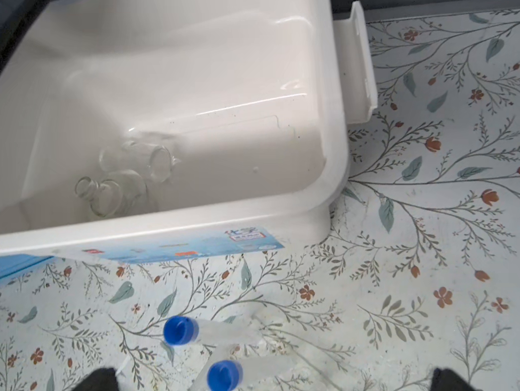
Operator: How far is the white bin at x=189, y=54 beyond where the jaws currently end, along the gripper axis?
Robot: ~13.5 in
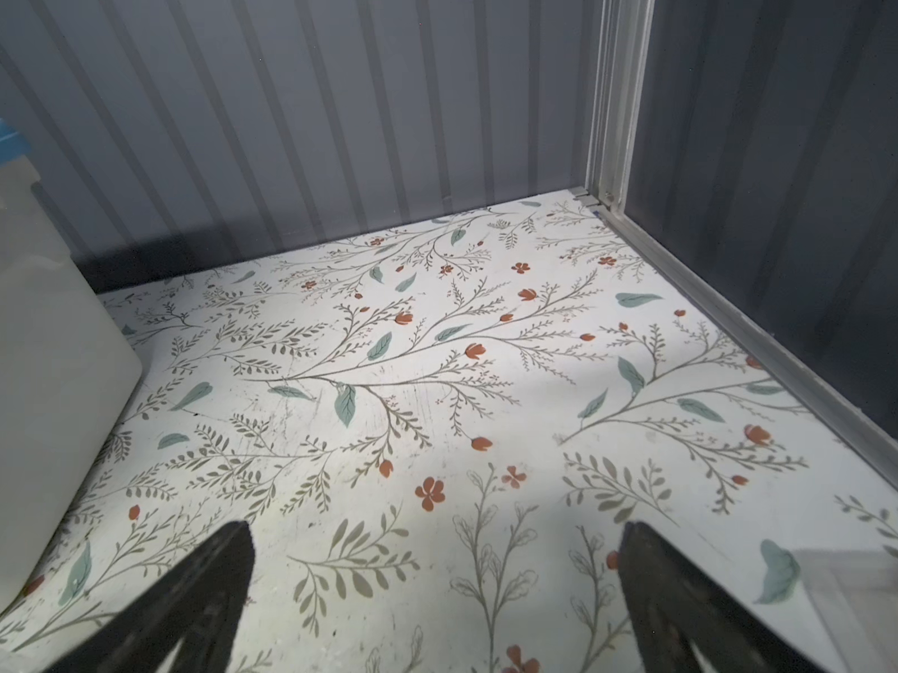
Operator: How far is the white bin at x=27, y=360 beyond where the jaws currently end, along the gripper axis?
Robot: ~5.1 in
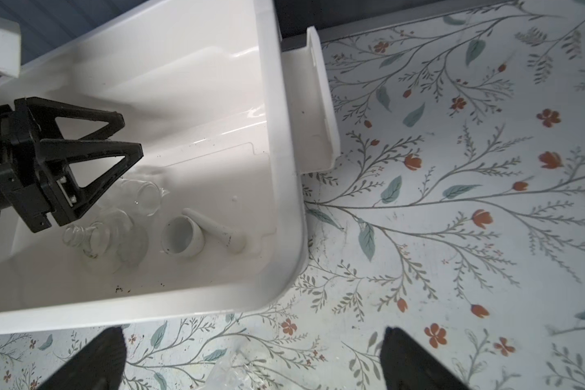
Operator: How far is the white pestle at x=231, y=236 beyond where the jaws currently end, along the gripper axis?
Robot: ~8.1 in
